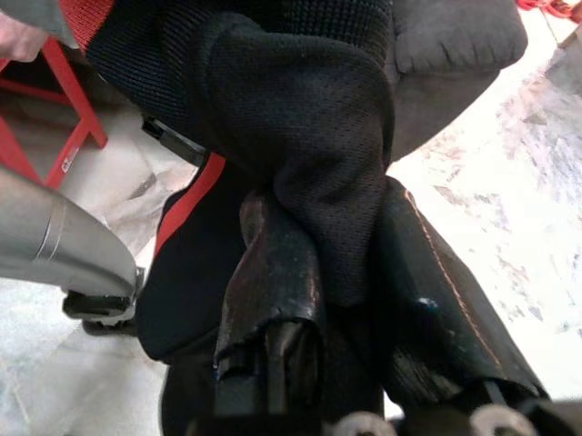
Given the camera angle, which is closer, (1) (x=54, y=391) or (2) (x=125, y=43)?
(2) (x=125, y=43)

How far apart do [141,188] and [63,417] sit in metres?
0.57

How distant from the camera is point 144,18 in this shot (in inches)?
2.87

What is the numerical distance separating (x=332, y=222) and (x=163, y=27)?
0.163 ft

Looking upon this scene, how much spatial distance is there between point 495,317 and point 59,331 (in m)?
0.92

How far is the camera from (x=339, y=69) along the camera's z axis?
2.39 inches

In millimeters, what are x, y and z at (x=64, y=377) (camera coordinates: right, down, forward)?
(-454, 327, 743)

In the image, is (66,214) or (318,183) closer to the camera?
(318,183)

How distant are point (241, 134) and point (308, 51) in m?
0.02

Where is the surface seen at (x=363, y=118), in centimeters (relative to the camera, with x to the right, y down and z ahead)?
(1.2, -1.6, 6.3)

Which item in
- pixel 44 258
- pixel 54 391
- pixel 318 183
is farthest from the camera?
pixel 54 391

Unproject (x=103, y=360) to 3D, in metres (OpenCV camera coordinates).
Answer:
(-0.383, 0.299, 0.758)

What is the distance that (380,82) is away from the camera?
64mm

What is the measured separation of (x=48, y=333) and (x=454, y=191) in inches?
44.74

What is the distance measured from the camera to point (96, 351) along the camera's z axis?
76.6 centimetres

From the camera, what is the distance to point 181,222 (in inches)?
5.20

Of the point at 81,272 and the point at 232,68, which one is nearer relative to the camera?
the point at 232,68

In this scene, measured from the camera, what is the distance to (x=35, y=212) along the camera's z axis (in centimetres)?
35.9

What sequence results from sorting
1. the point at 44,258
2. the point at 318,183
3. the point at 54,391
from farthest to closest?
the point at 54,391 > the point at 44,258 > the point at 318,183

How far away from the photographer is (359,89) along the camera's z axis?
0.203ft

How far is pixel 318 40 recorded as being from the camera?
2.38 inches

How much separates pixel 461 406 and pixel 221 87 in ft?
0.25

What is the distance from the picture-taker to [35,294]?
806 mm
